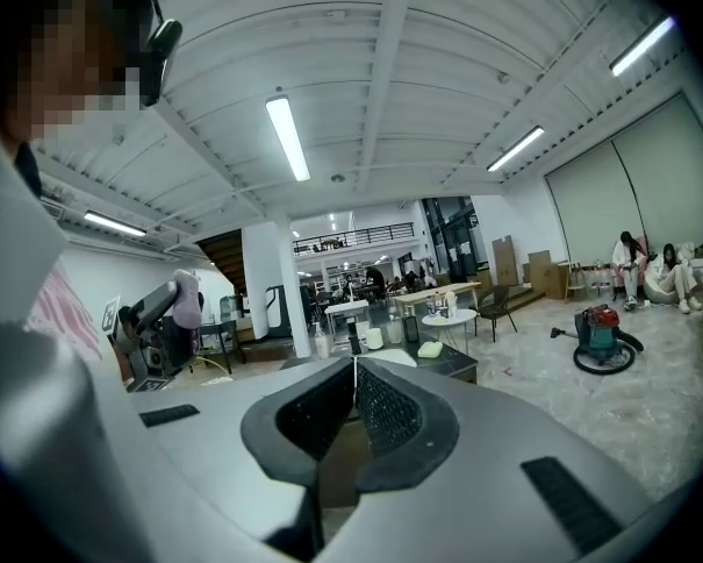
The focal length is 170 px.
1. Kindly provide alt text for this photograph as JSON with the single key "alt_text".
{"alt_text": "Wide-angle view past a gripper into a bright indoor space with tables, cardboard boxes, seated people and strip lights on a white ceiling."}
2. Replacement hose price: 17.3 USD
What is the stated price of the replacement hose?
17.3 USD
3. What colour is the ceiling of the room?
White
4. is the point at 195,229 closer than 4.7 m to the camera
yes
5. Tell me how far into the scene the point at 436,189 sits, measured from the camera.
3.15 m
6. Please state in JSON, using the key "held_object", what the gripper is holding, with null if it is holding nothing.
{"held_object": null}
